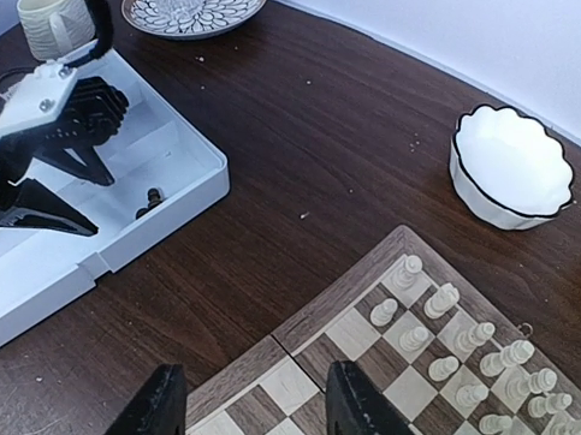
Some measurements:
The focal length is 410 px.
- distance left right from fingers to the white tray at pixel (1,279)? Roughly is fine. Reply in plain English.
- In the left-right direction, the white tray at pixel (1,279) is displaced from the claw by 9 in left.
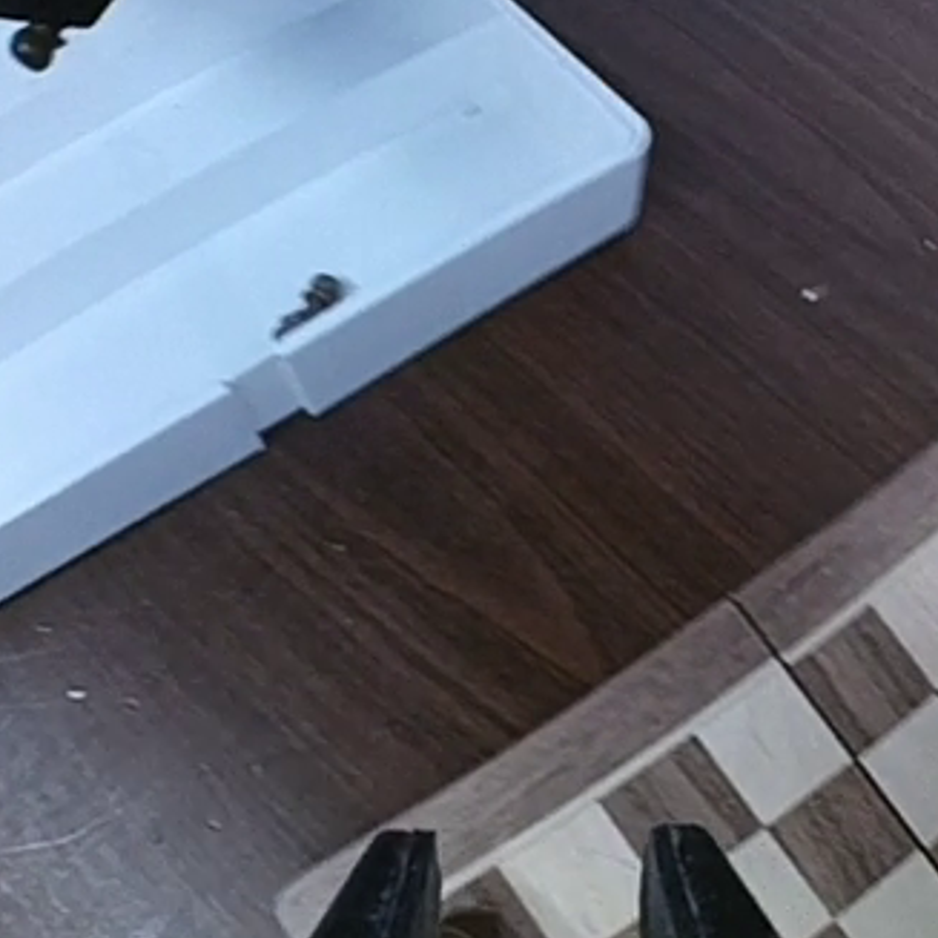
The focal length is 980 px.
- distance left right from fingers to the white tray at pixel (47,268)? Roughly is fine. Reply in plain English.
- In the left-right direction, the white tray at pixel (47,268) is displaced from the claw by 6 in left.
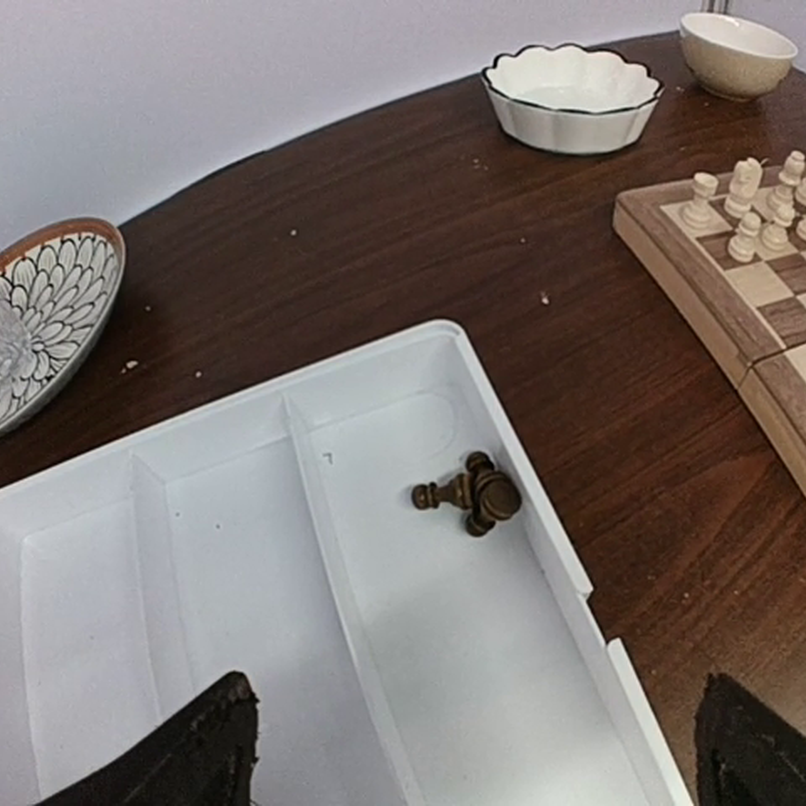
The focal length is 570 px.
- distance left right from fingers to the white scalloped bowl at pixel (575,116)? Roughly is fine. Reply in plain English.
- In the left-right direction, the white scalloped bowl at pixel (575,116) is displaced from the claw by 3 in right.
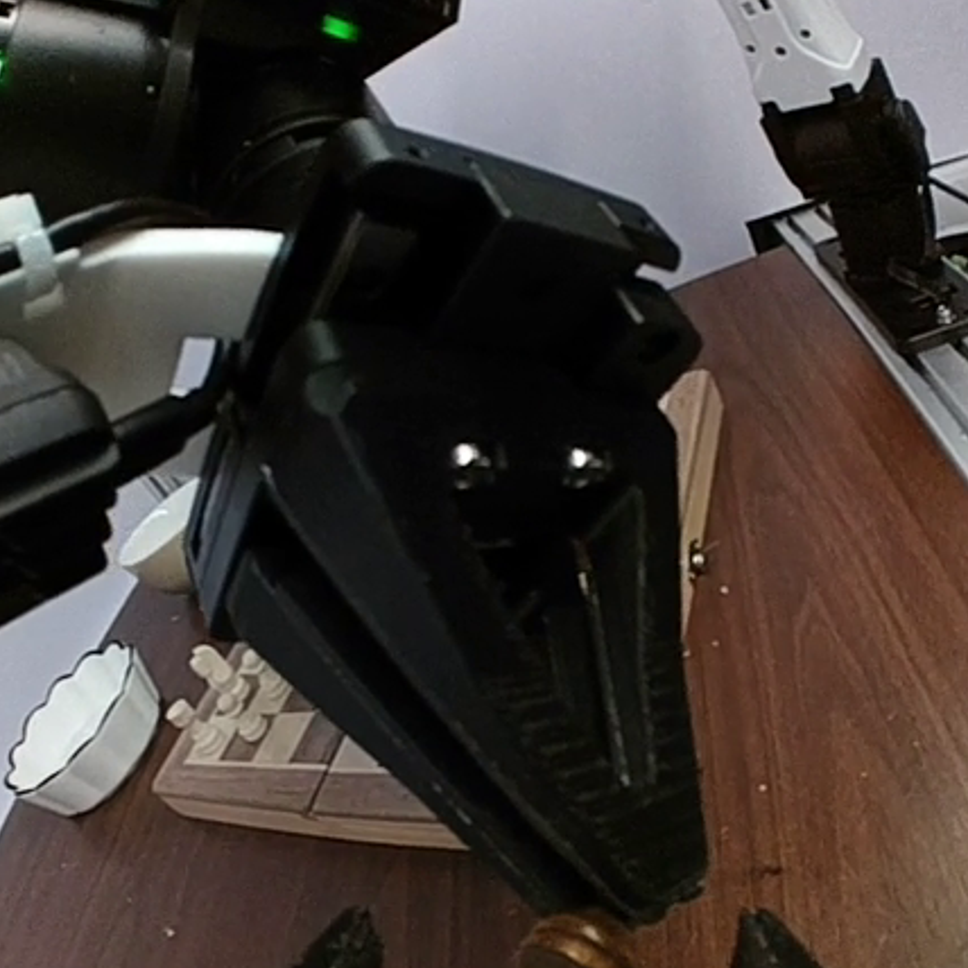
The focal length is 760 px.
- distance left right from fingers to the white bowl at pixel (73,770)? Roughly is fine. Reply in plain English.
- In the left-right direction, the white bowl at pixel (73,770) is displaced from the claw by 12 in left.
